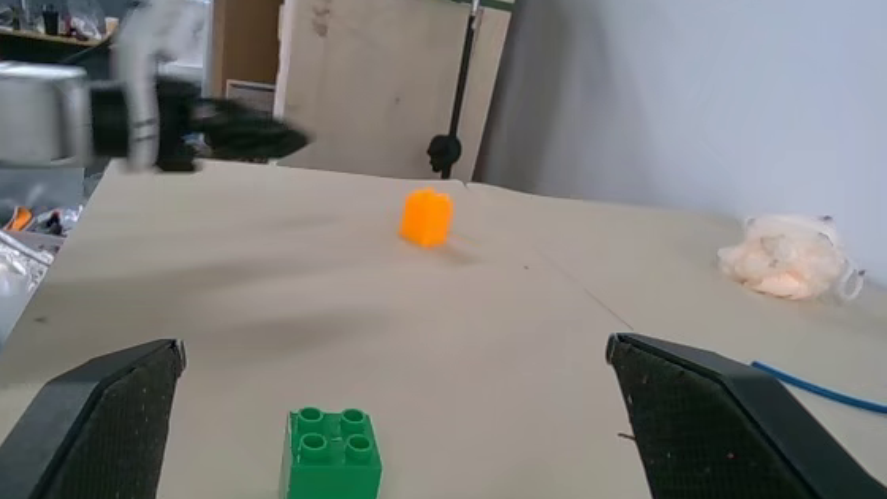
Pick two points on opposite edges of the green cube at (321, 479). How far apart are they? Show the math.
True size: about 3.4 cm
Edges: (281, 479), (380, 479)
Size in the image = 380 - 281 = 99 px
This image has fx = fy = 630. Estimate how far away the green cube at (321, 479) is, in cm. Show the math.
Depth = focal length * true size / size in the image = 630 * 3.4 / 99 = 21.6 cm
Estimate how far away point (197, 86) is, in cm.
38.2
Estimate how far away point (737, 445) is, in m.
0.071
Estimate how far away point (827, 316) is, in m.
0.558
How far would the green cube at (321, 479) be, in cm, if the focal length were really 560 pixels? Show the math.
Depth = focal length * true size / size in the image = 560 * 3.4 / 99 = 19.2 cm
